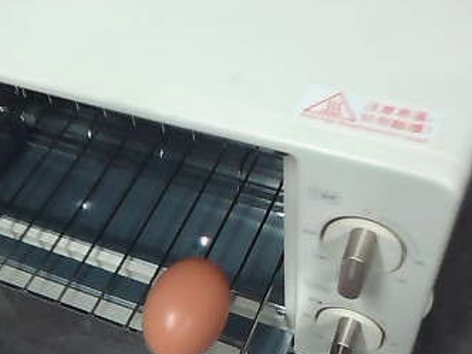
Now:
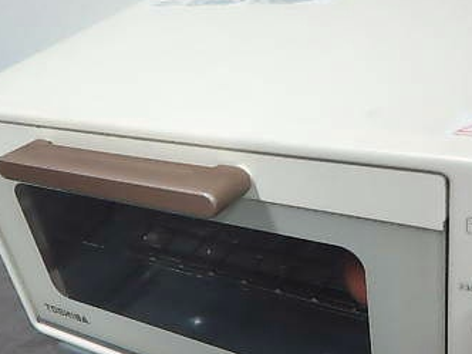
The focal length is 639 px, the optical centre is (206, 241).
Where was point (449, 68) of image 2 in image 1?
[303, 18]
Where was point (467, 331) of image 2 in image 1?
[308, 259]
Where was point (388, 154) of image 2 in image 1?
[245, 133]
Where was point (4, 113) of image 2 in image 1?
out of view
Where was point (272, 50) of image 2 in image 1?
out of view
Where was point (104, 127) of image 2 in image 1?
out of view
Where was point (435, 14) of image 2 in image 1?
out of view
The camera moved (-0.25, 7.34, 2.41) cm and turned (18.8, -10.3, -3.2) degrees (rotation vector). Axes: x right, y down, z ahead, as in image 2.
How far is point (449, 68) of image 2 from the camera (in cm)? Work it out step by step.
In image 1: (303, 18)
Lens distortion: small
With the camera's turn undone = (303, 18) rotated by (-18.8, 10.3, 3.2) degrees = (424, 241)
Parallax in y = 241 - 68 = 173 px
Pixels from centre = 241 - 241 = 0 px
Depth = (focal length * move down - pixels from centre * move ahead) / parallax = (639 * 7.34 - 0 * 2.41) / 173 = (4690.26 - 0) / 173 = 4690.26 / 173 = 27.1 cm
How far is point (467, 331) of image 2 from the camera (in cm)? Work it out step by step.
In image 1: (308, 259)
Lens distortion: small
With the camera's turn undone = (308, 259) rotated by (-18.8, 10.3, 3.2) degrees = (436, 496)
Parallax in y = 496 - 331 = 165 px
Pixels from centre = 496 - 241 = 255 px
Depth = (focal length * move down - pixels from centre * move ahead) / parallax = (639 * 7.34 - 255 * 2.41) / 165 = (4690.26 - 614.55) / 165 = 4075.71 / 165 = 24.7 cm
